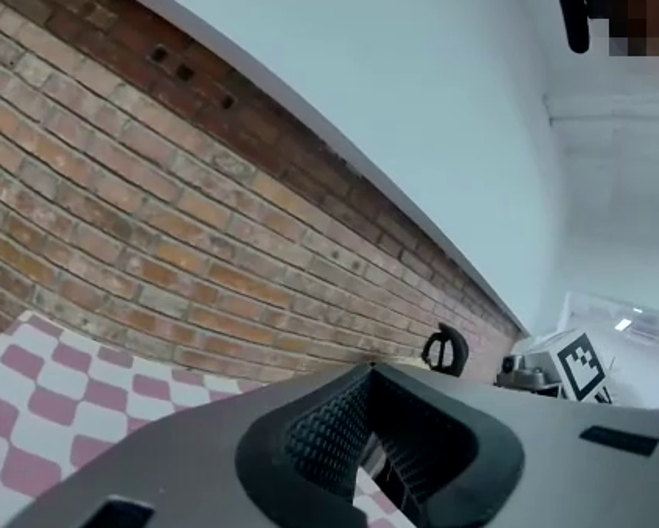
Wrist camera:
Input: Depth of the spot at (189, 396) from the viewer?
Output: 485 millimetres
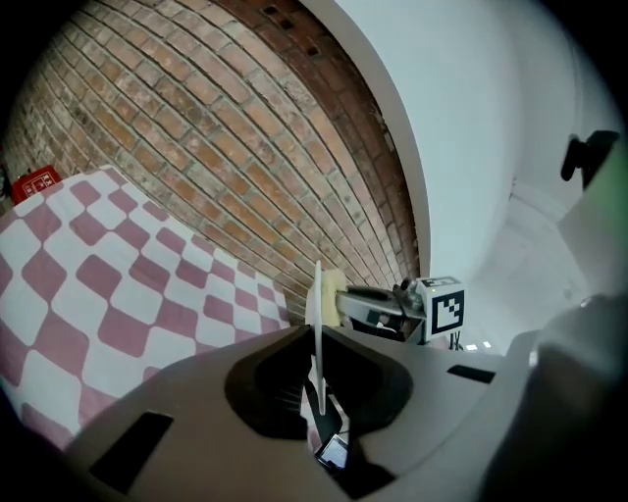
Input: Depth of the spot at (379, 173) from the viewer?
Output: 476 millimetres
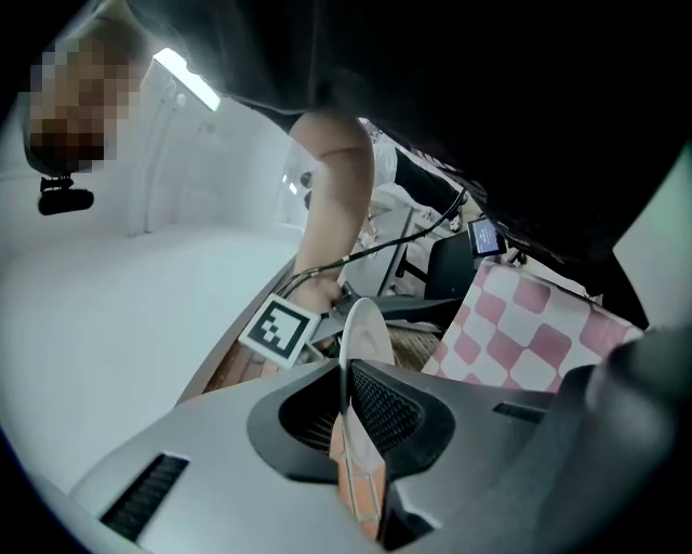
Input: Depth of the spot at (208, 229) from the viewer?
Output: 1644 millimetres
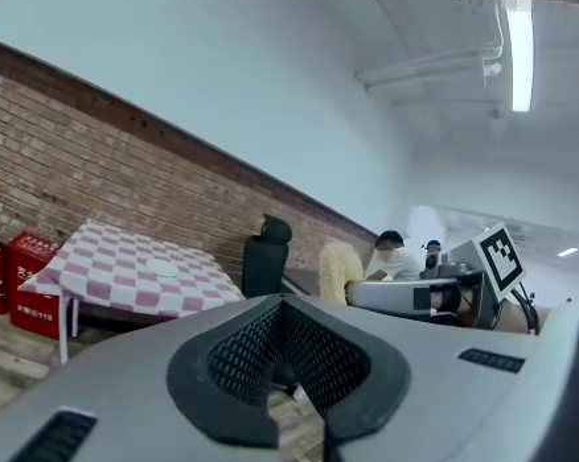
Input: Depth of the spot at (168, 57) from the viewer?
Output: 697 millimetres
